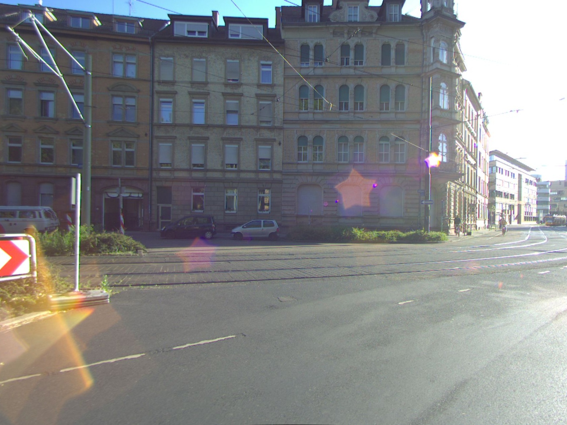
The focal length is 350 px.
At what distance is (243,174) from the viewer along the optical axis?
97.0 feet

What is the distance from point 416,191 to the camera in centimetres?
2884

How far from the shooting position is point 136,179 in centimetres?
2935

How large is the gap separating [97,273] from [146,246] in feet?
18.9

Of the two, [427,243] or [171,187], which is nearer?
[427,243]

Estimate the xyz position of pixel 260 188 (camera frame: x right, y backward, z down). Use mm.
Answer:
(-1932, -30036, -1933)

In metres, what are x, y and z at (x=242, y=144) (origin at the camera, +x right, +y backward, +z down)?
(-3.45, -29.77, -5.57)

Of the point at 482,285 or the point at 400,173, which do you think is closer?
the point at 482,285

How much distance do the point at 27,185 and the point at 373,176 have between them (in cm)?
2781

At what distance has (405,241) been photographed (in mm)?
19240

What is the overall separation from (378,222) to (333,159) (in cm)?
632

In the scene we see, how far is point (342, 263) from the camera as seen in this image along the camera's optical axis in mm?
10309

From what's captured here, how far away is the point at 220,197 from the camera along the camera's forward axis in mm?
29758

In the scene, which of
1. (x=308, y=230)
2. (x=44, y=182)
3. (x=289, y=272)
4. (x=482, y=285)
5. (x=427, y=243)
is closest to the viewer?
(x=482, y=285)

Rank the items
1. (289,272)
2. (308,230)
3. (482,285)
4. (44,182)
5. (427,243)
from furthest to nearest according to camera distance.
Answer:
1. (44,182)
2. (308,230)
3. (427,243)
4. (289,272)
5. (482,285)

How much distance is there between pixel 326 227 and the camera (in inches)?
930

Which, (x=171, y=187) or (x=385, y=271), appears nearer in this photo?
(x=385, y=271)

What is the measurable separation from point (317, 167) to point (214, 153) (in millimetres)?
8751

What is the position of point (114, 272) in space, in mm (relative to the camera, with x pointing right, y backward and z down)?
(-3769, -7910, 1295)

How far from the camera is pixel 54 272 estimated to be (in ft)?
19.6

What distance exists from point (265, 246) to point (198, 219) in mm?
10405

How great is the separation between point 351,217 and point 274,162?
7.87m

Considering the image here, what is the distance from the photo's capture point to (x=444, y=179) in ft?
98.2
